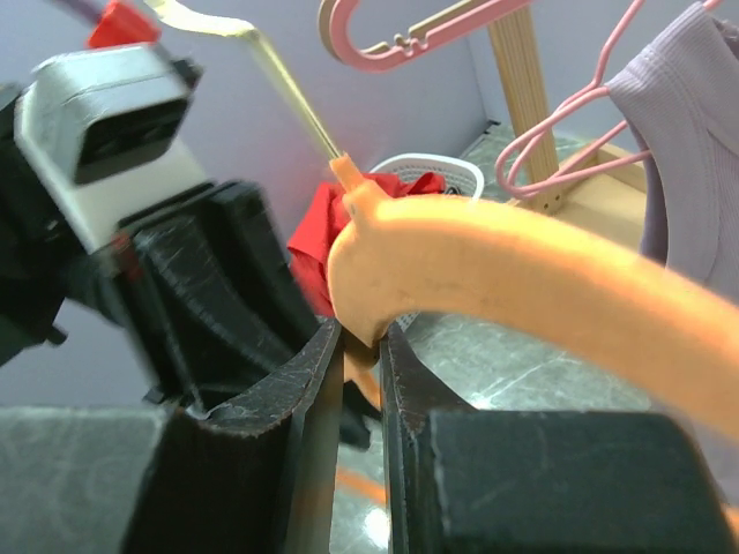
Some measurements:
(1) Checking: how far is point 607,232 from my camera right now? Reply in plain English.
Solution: The estimated depth of point 607,232 from the camera is 63.1 centimeters.
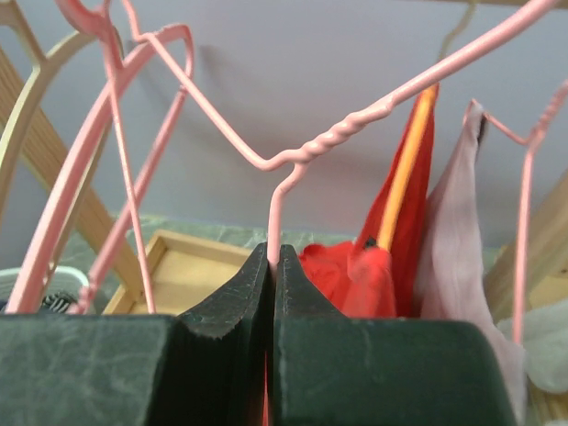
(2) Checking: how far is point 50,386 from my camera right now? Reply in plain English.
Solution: The estimated depth of point 50,386 from the camera is 3.0 centimeters.
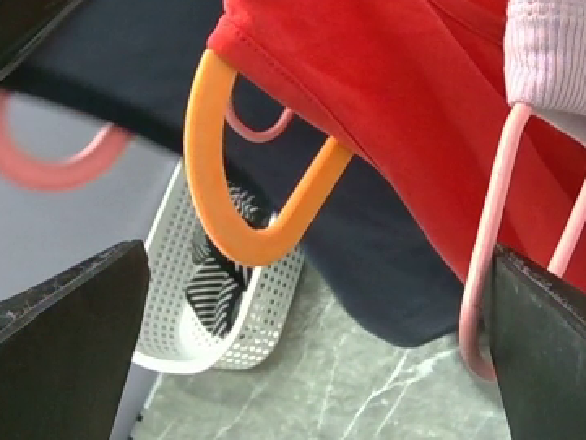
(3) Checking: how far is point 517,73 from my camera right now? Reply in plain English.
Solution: The estimated depth of point 517,73 from the camera is 15.8 centimeters.
